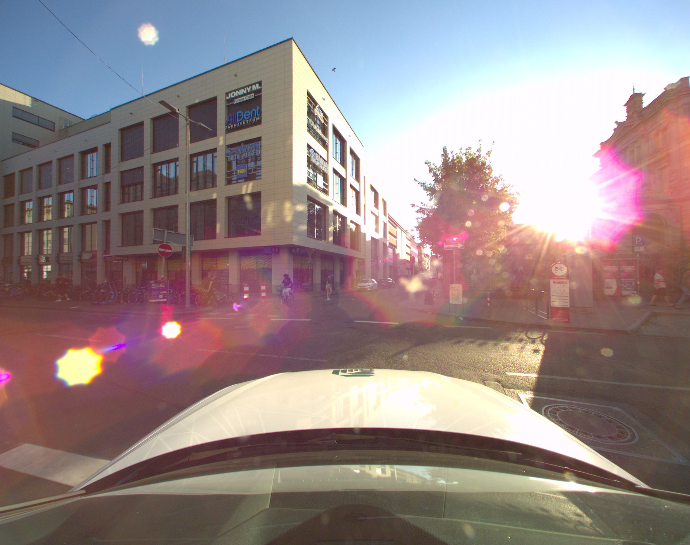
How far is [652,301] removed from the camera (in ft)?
39.5

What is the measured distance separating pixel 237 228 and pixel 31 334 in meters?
45.3

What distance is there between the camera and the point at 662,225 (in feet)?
83.3

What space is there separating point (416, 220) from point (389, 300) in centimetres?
733

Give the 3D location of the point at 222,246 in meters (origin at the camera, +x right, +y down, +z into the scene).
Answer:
(-10.55, -2.03, 21.38)

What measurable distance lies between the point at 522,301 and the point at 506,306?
241cm

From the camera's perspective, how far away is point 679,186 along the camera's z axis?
23.1 metres

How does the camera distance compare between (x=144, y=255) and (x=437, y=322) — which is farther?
(x=144, y=255)

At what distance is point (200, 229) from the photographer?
176 ft

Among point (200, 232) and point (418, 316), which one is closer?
point (418, 316)

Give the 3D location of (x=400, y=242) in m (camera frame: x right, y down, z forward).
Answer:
(13.62, -7.70, 69.53)

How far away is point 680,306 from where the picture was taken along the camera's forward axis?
1150 centimetres

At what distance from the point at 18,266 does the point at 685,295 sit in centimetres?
6668

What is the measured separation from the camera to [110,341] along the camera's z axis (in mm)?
6407

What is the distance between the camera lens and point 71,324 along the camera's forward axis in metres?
8.86

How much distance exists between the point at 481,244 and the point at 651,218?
2349cm

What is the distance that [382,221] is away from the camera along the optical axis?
50059mm

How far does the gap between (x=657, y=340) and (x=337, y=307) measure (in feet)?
35.6

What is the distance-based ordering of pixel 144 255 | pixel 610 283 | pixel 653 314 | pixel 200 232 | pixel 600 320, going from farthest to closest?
pixel 200 232
pixel 144 255
pixel 610 283
pixel 653 314
pixel 600 320

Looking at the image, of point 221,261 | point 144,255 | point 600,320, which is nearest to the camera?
point 600,320

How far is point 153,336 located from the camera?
689 centimetres

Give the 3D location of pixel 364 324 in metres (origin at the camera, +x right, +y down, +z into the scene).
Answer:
(0.48, 1.70, 8.31)

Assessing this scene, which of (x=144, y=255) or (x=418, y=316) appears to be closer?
(x=418, y=316)
